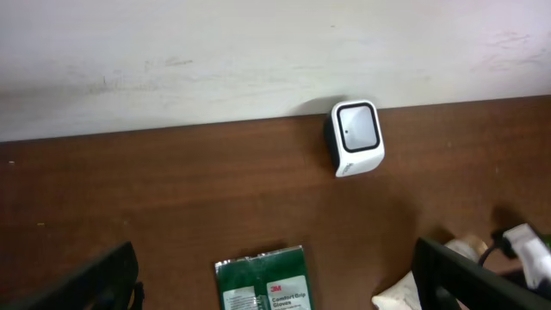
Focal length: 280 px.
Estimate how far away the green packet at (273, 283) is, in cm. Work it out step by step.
True size ≈ 14.1 cm
Edge pixels: (219, 293), (308, 277)
Size in pixels = √((308 - 219)² + (293 - 277)²) = 90 px
Depth = focal length × true size / size in pixels = 280 × 14.1 / 90 = 43.9 cm
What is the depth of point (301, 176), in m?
0.53
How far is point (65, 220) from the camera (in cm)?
44.9
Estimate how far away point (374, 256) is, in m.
0.49
